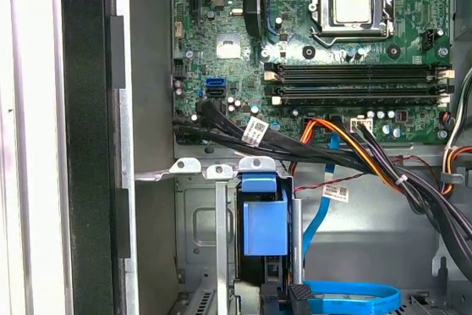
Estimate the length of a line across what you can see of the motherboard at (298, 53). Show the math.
Real size ≈ 24.5 cm
Opposite edges: (172, 53), (449, 53)
Size in the image = 449 - 172 = 277 px
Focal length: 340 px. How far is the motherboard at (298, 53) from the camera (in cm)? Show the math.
Depth = focal length · real size / size in the image = 340 · 24.5 / 277 = 30.1 cm
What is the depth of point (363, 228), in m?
0.322
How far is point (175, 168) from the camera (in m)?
0.160
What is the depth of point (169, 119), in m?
0.286
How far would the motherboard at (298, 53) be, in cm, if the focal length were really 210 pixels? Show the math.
Depth = focal length · real size / size in the image = 210 · 24.5 / 277 = 18.6 cm
